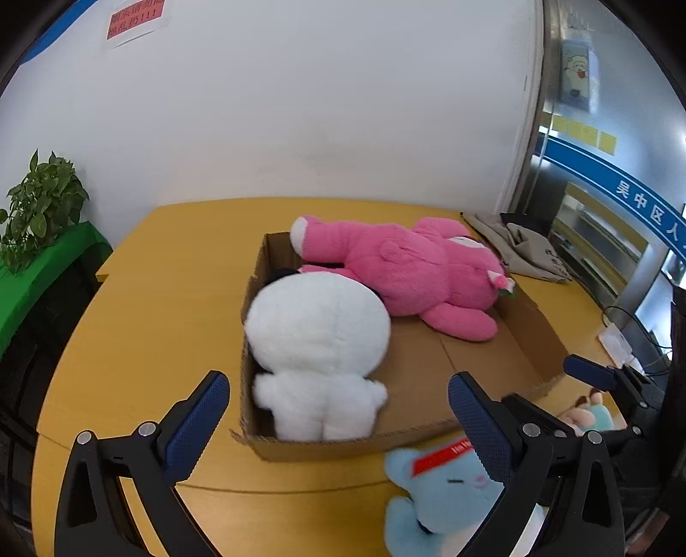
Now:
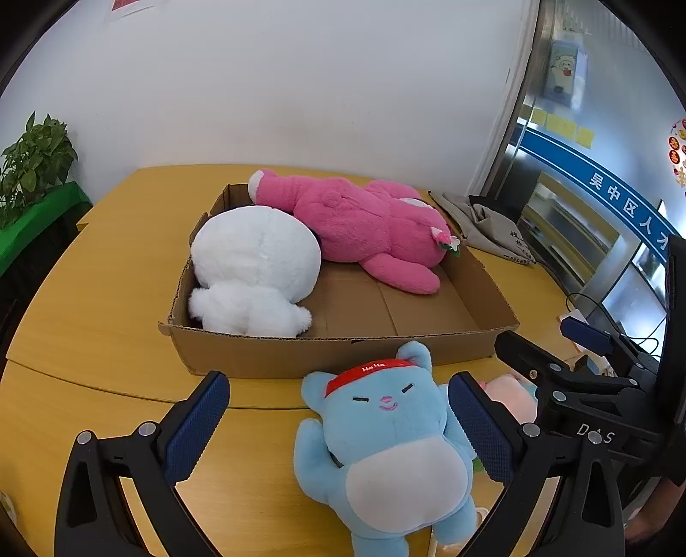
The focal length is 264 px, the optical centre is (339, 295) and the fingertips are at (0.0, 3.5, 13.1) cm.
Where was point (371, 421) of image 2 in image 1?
[467, 500]
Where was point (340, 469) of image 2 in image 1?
[431, 538]
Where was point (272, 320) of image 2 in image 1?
[354, 408]
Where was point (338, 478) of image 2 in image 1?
[431, 549]
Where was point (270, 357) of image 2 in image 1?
[354, 448]
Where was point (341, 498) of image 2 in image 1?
out of view
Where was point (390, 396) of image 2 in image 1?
[482, 476]
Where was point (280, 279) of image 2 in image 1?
[359, 363]
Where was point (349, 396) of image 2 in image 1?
[442, 479]
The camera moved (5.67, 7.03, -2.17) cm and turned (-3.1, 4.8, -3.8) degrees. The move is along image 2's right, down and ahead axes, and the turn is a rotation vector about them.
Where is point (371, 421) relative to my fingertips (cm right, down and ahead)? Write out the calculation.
Match in image 1: (467, 500)
Lens distortion: too large to triangulate
Depth ≈ 18.9 cm
Right of the camera ≈ 2.5 cm
Down from the camera ≈ 9.9 cm
Offset = (right, down, depth) - fingertips = (2.5, 9.9, 18.9) - (0.0, 3.5, 13.1) = (2.5, 6.4, 5.8) cm
Between the fingers? no
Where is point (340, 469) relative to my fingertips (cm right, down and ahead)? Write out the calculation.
Match in image 1: (431, 538)
Lens distortion: too large to triangulate
Depth ≈ 19.2 cm
Right of the camera ≈ 0.1 cm
Down from the camera ≈ 15.0 cm
Offset = (right, down, depth) - fingertips = (0.1, 15.0, 19.2) - (0.0, 3.5, 13.1) = (0.1, 11.5, 6.1) cm
Between the fingers? no
